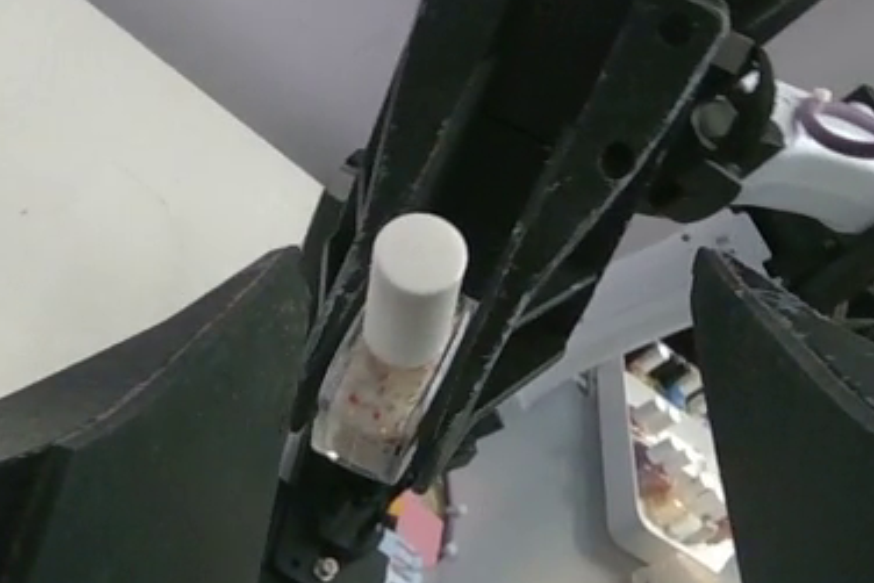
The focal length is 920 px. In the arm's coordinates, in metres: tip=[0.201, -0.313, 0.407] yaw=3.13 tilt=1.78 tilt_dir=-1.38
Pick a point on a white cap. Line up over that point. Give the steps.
White cap: pixel (417, 270)
Where the gripper would land: (449, 304)
Gap right in the picture ≈ -0.008 m
Gap up in the picture ≈ 0.003 m
Picture right, in the arm's axes = (cos(yaw), sin(yaw)) = (cos(3.13), sin(3.13)) = (-1.000, 0.012)
Picture up, in the arm's axes = (-sin(yaw), cos(yaw)) = (-0.012, -1.000)
Move = gap right × picture right + gap up × picture up = -0.008 × (-1.000, 0.012) + 0.003 × (-0.012, -1.000) = (0.008, -0.003) m
Goal = tip + move = (0.201, -0.313) + (0.008, -0.003) = (0.209, -0.316) m
Length of the move = √(0.008² + (-0.003)²) = 0.009 m
Lined up before the move (within 0.02 m)? 0.009 < 0.02, so yes
